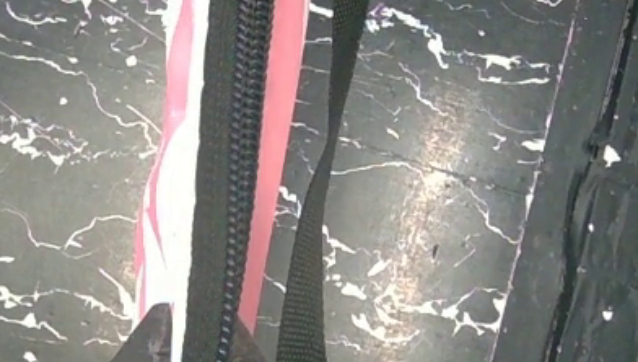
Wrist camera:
Roughly how far is the spot at x=10, y=51 from the spot at x=575, y=13 in the actual scene (m)?

0.355 meters.

what is distance of the spot at x=575, y=13 to the camera
(Unit: m)

0.482 meters.

In this picture, how far from the camera is the spot at x=31, y=264 (m)?

0.395 meters.

How far does the spot at x=62, y=186 lie from the point of view of this shot (m)?

0.408 meters.

Depth to the spot at x=10, y=51, please. (Unit: m)

0.422 meters.

Guess how far the spot at x=606, y=224 is from the lens. (Unit: m)

0.456 meters.

How far is it from the spot at x=539, y=232 over to the spot at x=31, y=264 (m)?

0.304 meters.

Give the depth of the spot at x=134, y=77 relative to the camera. (Unit: m)

0.429 meters.

